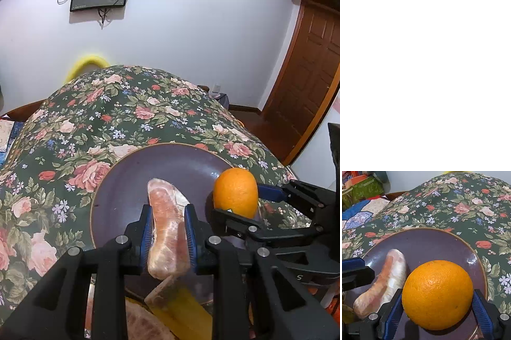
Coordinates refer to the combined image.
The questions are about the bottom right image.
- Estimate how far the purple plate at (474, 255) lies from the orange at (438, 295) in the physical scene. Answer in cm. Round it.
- ~8cm
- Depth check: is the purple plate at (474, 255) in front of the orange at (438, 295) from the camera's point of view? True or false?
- false
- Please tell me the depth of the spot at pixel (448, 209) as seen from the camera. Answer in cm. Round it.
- ~33cm
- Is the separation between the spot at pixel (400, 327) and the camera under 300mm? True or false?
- true
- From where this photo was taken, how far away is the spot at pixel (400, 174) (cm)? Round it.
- ~130cm
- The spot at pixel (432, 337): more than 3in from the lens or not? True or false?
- true
